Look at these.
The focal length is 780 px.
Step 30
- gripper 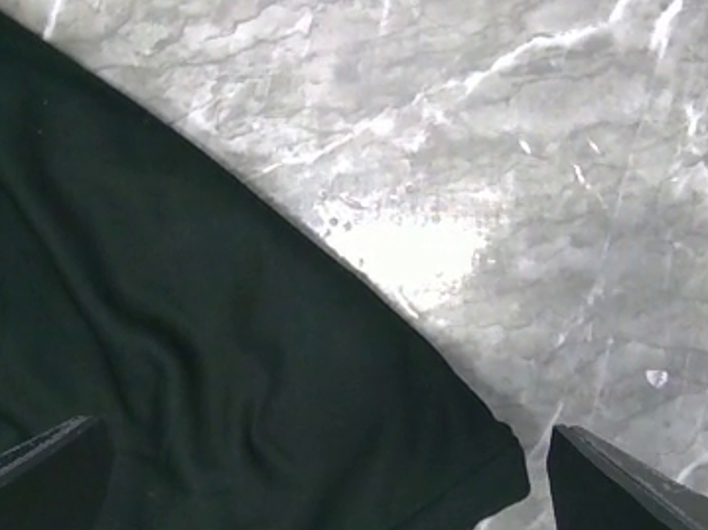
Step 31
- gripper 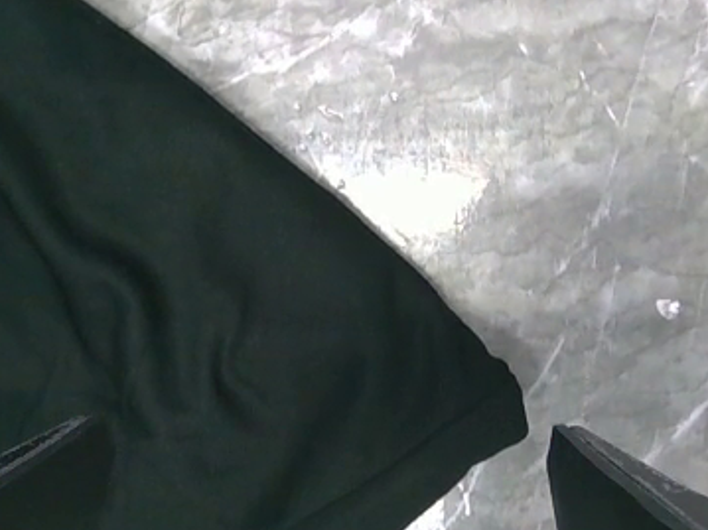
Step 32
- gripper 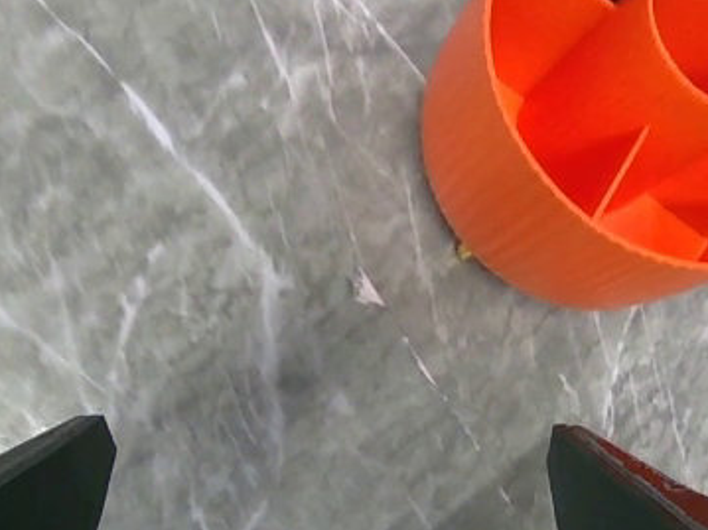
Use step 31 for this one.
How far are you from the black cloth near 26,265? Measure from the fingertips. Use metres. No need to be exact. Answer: 0.15 meters.
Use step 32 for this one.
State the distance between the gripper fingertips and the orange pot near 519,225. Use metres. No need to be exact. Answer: 0.15 meters.
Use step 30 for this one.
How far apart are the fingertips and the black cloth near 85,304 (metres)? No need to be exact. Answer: 0.15 meters.
